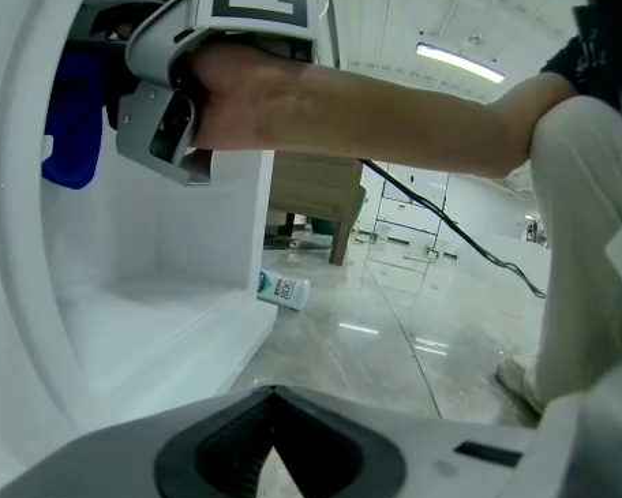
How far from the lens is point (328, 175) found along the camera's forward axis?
908 mm

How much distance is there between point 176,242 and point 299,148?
0.244 meters

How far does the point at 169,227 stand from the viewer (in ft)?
0.870

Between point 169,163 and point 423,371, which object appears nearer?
point 169,163

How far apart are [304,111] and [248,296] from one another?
0.820 feet

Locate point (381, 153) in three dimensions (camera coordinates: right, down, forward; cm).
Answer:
(4.1, -5.5, 11.7)

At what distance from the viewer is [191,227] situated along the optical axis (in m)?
0.265

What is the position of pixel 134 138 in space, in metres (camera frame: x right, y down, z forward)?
(-0.104, -0.076, 0.095)

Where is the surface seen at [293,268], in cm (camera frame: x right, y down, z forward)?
(-6.0, 6.8, 74.1)

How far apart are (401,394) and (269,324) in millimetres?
203

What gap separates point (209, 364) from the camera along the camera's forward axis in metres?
0.157

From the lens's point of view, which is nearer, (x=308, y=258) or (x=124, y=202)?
(x=124, y=202)

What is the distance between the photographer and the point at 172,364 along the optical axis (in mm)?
133

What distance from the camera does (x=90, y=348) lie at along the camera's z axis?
0.086m

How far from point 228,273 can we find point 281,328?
136 mm

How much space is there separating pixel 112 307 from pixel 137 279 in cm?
8.8

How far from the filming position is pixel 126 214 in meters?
0.213

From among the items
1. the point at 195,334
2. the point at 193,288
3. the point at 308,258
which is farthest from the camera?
the point at 308,258

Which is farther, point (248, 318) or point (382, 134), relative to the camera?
point (248, 318)

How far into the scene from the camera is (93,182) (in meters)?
0.160

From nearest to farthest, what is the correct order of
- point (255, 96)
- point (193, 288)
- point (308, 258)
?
point (255, 96), point (193, 288), point (308, 258)

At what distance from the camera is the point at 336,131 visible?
111mm

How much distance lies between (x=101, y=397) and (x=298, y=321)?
1.057ft
